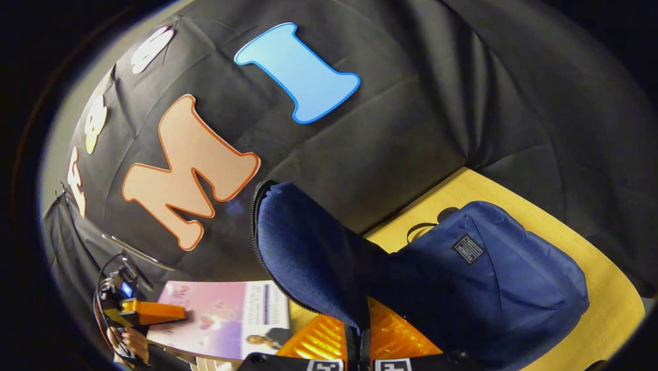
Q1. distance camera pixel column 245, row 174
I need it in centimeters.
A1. Roughly 48.9 cm.

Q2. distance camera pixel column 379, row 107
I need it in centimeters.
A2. Roughly 46.6 cm.

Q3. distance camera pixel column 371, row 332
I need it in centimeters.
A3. Roughly 8.1 cm.

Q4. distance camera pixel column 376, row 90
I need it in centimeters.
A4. Roughly 45.3 cm.

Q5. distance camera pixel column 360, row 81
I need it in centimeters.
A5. Roughly 44.4 cm.

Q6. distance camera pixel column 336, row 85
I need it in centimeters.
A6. Roughly 44.4 cm.

